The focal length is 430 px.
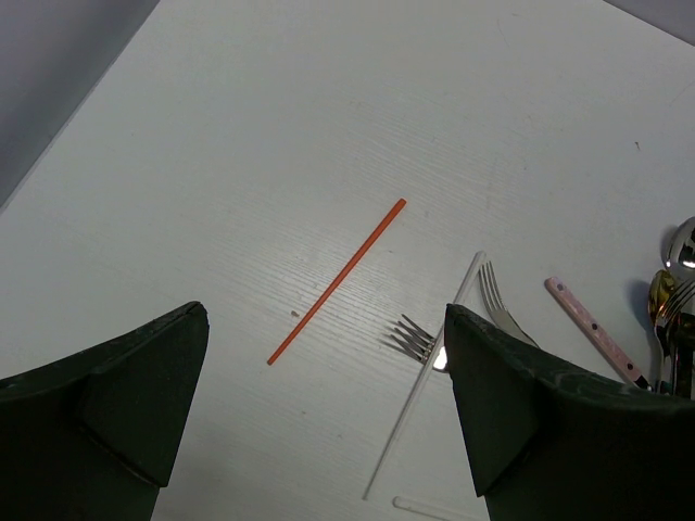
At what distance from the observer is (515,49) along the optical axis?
458 mm

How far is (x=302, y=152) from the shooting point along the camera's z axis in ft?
1.29

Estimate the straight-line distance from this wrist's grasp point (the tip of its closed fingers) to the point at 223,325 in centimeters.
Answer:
22.0

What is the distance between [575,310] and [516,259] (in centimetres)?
7.0

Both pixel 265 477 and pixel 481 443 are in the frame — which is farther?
pixel 265 477

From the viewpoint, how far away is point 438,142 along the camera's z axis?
16.44 inches

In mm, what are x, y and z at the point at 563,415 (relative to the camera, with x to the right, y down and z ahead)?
(37, 25, 69)

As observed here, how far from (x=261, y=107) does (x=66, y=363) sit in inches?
13.84

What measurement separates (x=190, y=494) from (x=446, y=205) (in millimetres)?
323

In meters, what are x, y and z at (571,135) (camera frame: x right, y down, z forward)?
(0.244, -0.136, 0.443)

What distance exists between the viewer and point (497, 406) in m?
0.10

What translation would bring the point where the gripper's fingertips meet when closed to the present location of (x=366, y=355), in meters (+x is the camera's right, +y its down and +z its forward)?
(0.028, 0.060, 0.210)

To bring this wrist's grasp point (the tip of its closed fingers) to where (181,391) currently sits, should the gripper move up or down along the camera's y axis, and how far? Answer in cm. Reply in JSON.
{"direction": "down", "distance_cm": 2.1}

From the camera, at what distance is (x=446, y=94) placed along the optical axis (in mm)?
432

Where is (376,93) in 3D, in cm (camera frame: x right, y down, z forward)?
(3.7, -16.9, 42.0)

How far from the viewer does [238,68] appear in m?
0.41

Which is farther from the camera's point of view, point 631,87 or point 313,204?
point 631,87

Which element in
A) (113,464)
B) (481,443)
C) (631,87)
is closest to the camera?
(113,464)

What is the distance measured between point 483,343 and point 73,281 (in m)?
0.34

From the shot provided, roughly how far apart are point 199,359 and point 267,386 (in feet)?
0.69

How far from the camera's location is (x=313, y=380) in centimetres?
34.8

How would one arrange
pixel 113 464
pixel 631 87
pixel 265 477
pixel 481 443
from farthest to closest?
pixel 631 87, pixel 265 477, pixel 481 443, pixel 113 464

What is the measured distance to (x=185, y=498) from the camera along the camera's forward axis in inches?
12.37

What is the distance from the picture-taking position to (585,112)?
45.2 centimetres

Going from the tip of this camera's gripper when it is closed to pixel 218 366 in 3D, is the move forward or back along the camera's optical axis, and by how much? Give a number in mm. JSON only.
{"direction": "forward", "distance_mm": 190}

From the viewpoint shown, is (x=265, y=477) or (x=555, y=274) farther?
(x=555, y=274)

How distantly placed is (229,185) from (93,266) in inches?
5.09
